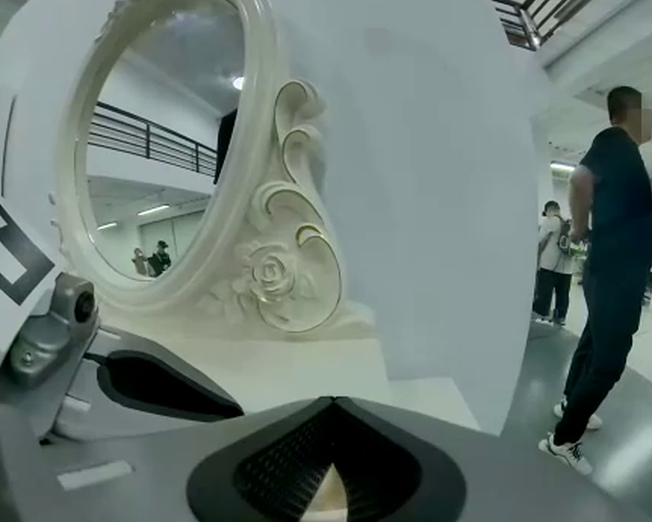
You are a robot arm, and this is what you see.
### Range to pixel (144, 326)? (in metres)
approximately 0.333 m

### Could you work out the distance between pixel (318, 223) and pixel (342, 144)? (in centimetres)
approximately 12.0 cm

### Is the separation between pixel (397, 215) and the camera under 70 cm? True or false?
true

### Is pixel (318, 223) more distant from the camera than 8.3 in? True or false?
true

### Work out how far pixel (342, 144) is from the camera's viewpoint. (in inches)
approximately 11.6 in

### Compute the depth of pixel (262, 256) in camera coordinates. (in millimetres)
approximately 274 mm

